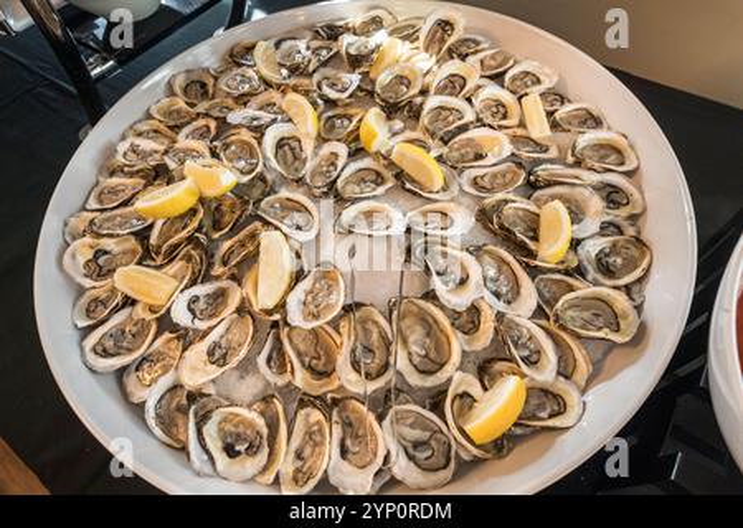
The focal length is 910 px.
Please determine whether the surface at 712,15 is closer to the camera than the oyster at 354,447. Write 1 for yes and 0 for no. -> 0
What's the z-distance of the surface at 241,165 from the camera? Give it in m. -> Somewhere near 0.879 meters.
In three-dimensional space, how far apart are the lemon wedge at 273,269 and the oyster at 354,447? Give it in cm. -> Roughly 16.9 centimeters in a straight line.
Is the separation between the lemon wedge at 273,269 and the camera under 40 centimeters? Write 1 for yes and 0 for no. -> 0
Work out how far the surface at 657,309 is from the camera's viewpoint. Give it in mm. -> About 750 millimeters.
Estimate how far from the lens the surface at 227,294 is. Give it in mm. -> I'd say 801 millimeters.
